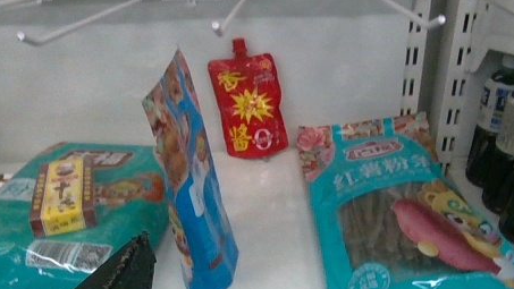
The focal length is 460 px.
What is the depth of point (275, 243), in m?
0.53
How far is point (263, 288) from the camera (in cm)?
46.7
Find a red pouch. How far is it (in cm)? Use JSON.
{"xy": [246, 87], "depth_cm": 66.1}
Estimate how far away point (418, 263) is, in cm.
43.7
